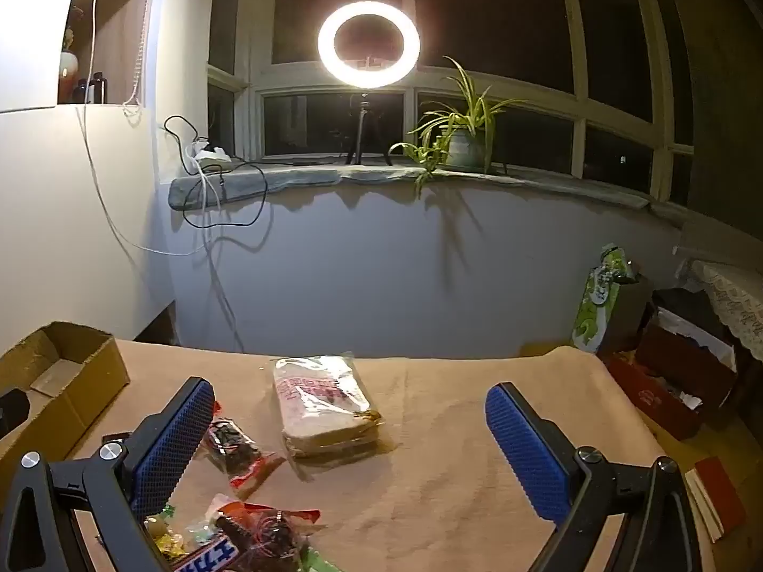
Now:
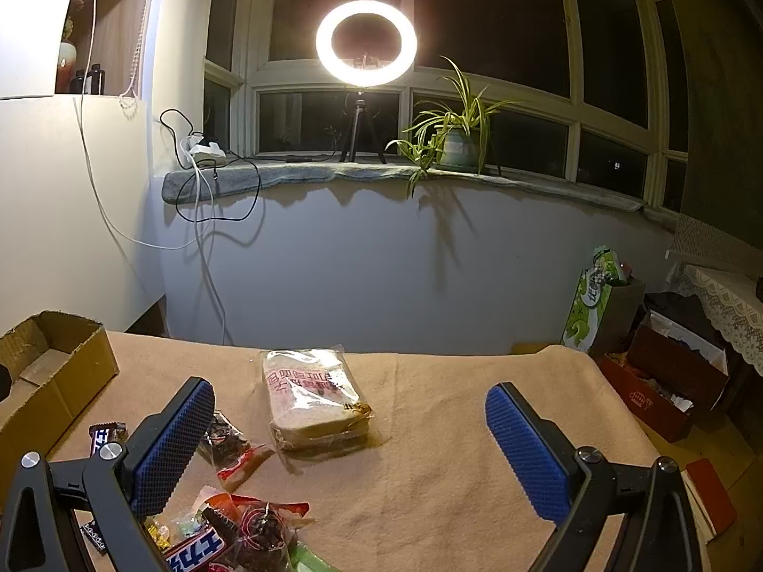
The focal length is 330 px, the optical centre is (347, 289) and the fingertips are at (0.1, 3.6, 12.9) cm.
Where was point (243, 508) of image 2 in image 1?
[255, 515]
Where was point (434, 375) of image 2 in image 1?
[443, 380]
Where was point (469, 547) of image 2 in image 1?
[478, 550]
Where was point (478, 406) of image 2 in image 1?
[482, 409]
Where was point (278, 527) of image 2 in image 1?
[290, 535]
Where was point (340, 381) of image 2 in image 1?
[350, 388]
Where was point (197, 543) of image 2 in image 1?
[211, 551]
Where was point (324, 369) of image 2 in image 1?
[334, 376]
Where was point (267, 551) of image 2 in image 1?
[279, 558]
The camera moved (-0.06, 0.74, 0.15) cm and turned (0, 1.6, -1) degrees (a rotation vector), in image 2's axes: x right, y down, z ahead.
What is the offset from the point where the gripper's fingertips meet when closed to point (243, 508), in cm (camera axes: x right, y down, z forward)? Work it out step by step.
Match in image 1: (255, 515)
Lens distortion: too large to triangulate
Estimated depth ≈ 18.4 cm
Right of the camera ≈ -7.3 cm
Down from the camera ≈ 15.3 cm
Offset = (right, down, depth) − fingertips = (-7.3, 15.3, 18.4) − (0.1, 3.6, 12.9) = (-7.4, 11.7, 5.5) cm
Between the fingers? no
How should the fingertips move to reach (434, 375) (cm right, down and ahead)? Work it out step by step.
Match in image 1: (443, 380)
Lens distortion: small
With the camera's turn undone = (443, 380) rotated by (0, -1.6, 1) degrees = (431, 381)
Shift in y = 381 − 375 = 6 px, too small to triangulate
Estimated depth ≈ 34.7 cm
Right of the camera ≈ 9.6 cm
Down from the camera ≈ 9.6 cm
Offset = (right, down, depth) − fingertips = (9.6, 9.6, 34.7) − (0.1, 3.6, 12.9) = (9.5, 6.0, 21.8) cm
Between the fingers? no
